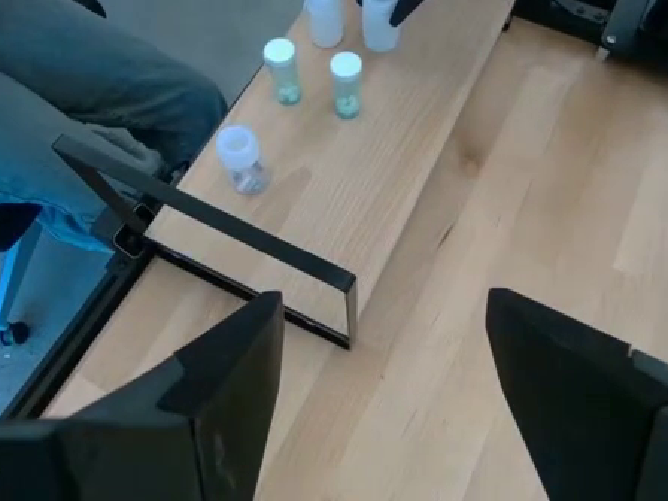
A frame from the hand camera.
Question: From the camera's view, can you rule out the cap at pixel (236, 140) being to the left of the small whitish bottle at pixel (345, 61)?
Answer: No

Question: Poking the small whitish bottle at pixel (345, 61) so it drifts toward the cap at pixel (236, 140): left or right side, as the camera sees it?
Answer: Right

